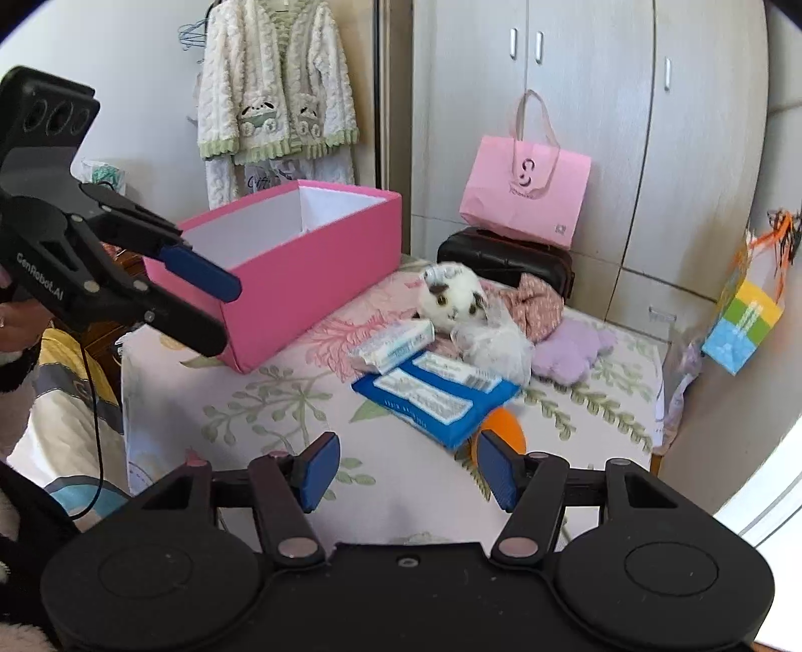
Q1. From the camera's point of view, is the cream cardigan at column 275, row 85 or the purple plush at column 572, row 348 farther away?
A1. the cream cardigan

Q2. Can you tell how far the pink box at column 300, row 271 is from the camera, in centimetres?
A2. 36.0 centimetres

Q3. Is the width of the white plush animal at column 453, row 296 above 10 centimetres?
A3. no

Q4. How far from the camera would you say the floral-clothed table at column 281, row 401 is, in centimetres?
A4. 32.0 centimetres

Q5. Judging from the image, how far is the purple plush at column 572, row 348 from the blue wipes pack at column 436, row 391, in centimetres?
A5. 14.7 centimetres

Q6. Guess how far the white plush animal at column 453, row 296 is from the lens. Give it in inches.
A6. 14.4 inches

